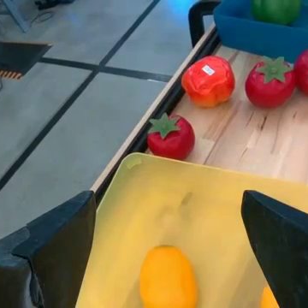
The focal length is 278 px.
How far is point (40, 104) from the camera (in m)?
2.099
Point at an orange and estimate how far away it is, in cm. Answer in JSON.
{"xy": [169, 275], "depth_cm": 27.4}
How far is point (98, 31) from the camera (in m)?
2.492
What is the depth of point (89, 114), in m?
1.854
